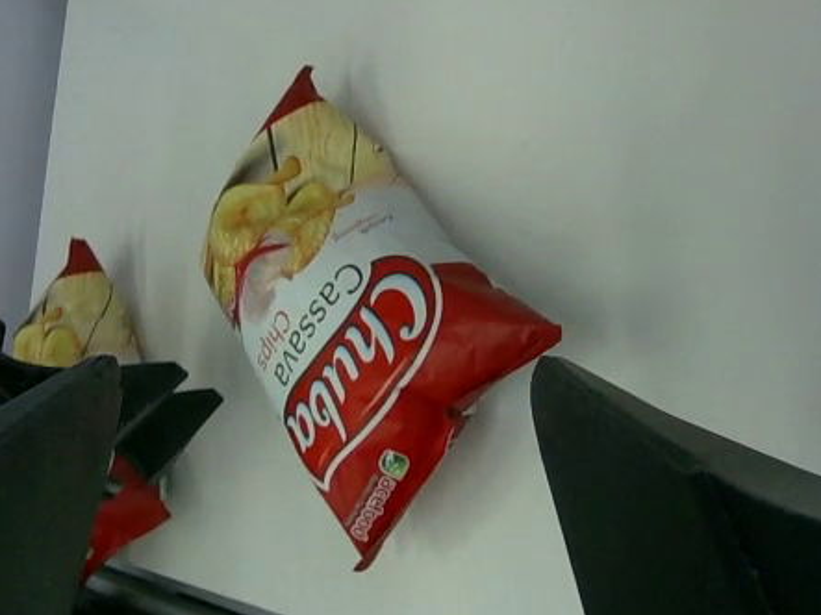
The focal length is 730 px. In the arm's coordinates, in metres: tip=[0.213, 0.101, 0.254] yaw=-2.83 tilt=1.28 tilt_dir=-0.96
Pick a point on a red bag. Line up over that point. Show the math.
Red bag: at (375, 336)
Spot straight below the gripper: (728, 421)
Offset right in the picture ≈ -0.136 m
Offset up in the picture ≈ 0.048 m
Picture right, in the arm's axes = (cos(yaw), sin(yaw)) = (cos(-2.83), sin(-2.83)) = (-0.952, -0.307)
Picture up, in the arm's axes = (-sin(yaw), cos(yaw)) = (0.307, -0.952)
Move = offset right × picture right + offset up × picture up = -0.136 × (-0.952, -0.307) + 0.048 × (0.307, -0.952) = (0.144, -0.004) m
Goal = tip + move = (0.213, 0.101) + (0.144, -0.004) = (0.357, 0.097) m
Length of the move = √(0.144² + (-0.004)²) = 0.144 m
Lined up before the move (within 0.02 m)? 0.144 ≥ 0.02, so no
